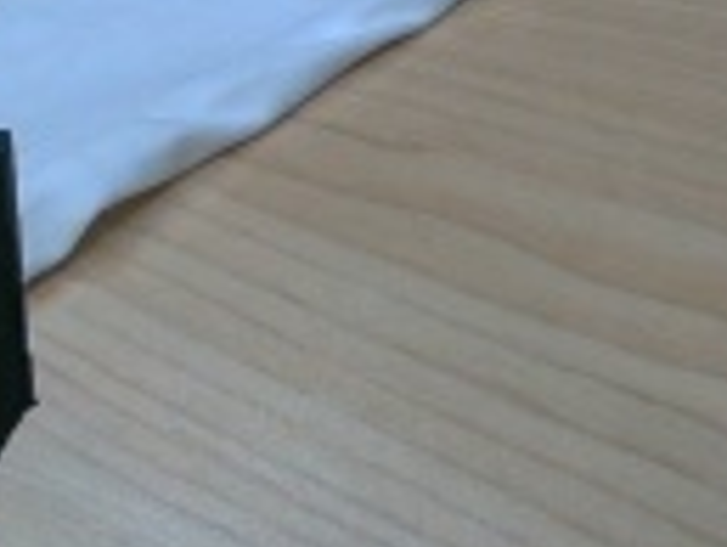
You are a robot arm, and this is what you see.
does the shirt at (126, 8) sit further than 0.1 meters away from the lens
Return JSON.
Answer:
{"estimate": true}
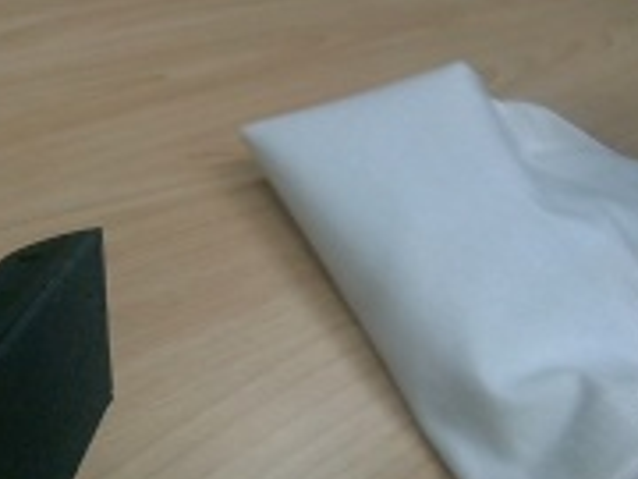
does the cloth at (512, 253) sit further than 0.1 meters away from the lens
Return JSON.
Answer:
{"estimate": true}
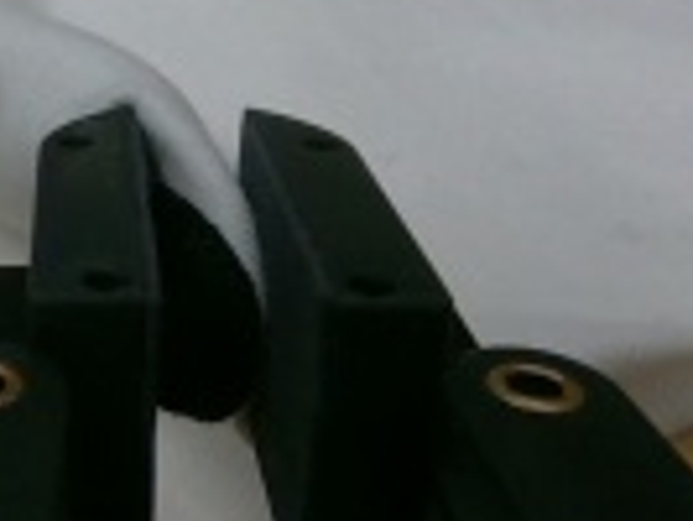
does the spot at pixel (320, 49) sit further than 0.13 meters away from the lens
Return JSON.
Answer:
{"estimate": true}
